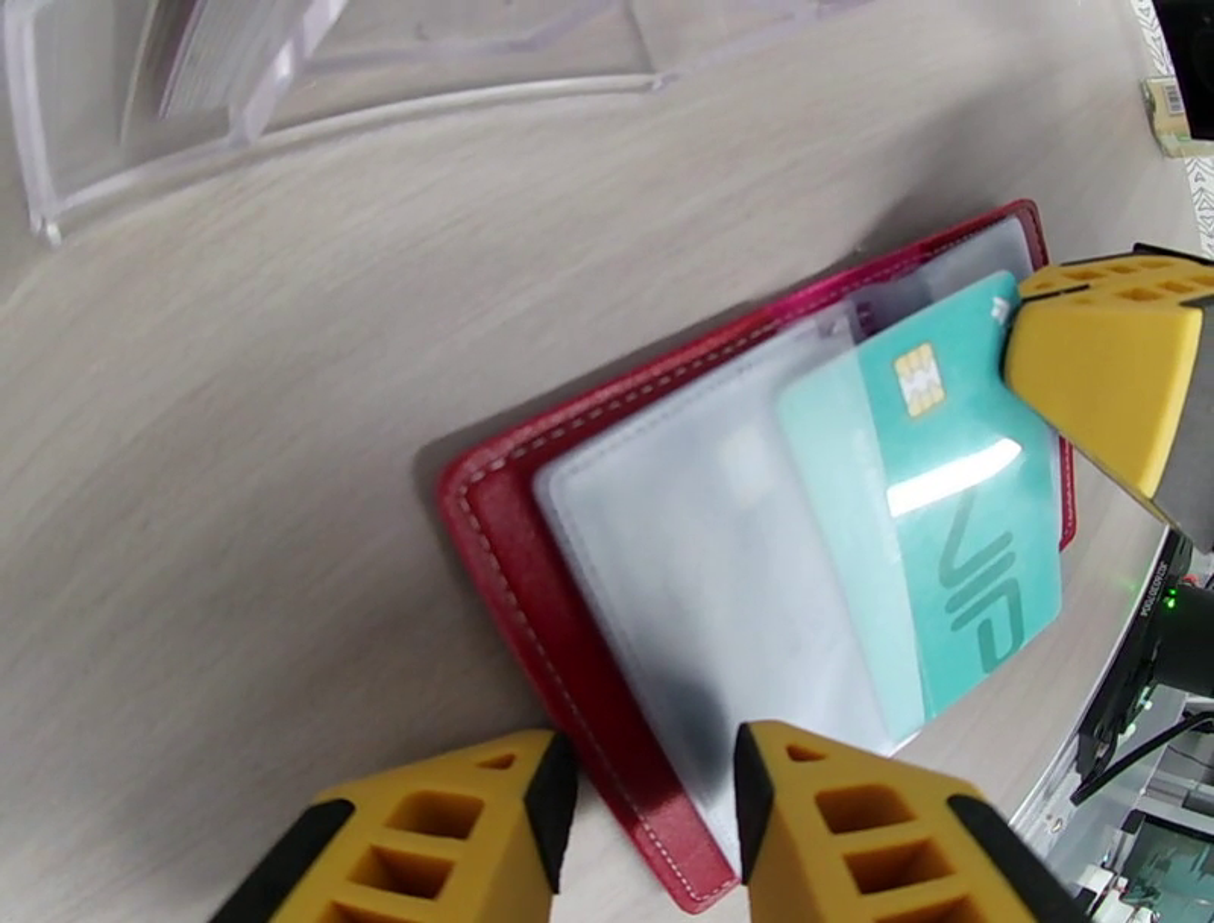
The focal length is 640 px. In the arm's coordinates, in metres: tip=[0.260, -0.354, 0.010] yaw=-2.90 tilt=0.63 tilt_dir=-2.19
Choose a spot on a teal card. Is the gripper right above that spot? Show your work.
Teal card: at (924, 463)
Where the gripper would land: (632, 760)
Gap right in the picture: about 0.053 m
Gap up in the picture: about 0.046 m
Picture right, in the arm's axes = (cos(yaw), sin(yaw)) = (cos(-2.90), sin(-2.90)) = (-0.971, -0.239)
Picture up, in the arm's axes = (-sin(yaw), cos(yaw)) = (0.239, -0.971)
Move = gap right * picture right + gap up * picture up = 0.053 * (-0.971, -0.239) + 0.046 * (0.239, -0.971) = (-0.040, -0.057) m
Goal = tip + move = (0.260, -0.354) + (-0.040, -0.057) = (0.220, -0.411) m
Length of the move = sqrt((-0.040)^2 + (-0.057)^2) = 0.070 m
Lined up (within 0.02 m)? 0.070 >= 0.02, so no
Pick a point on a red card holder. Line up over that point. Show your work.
Red card holder: at (495, 521)
Where the gripper would land: (632, 760)
Gap right in the picture: about -0.020 m
Gap up in the picture: about 0.041 m
Picture right, in the arm's axes = (cos(yaw), sin(yaw)) = (cos(-2.90), sin(-2.90)) = (-0.971, -0.239)
Picture up, in the arm's axes = (-sin(yaw), cos(yaw)) = (0.239, -0.971)
Move = gap right * picture right + gap up * picture up = -0.020 * (-0.971, -0.239) + 0.041 * (0.239, -0.971) = (0.029, -0.035) m
Goal = tip + move = (0.260, -0.354) + (0.029, -0.035) = (0.289, -0.389) m
Length of the move = sqrt(0.029^2 + (-0.035)^2) = 0.045 m
Lined up before the move (within 0.02 m)? 0.045 >= 0.02, so no
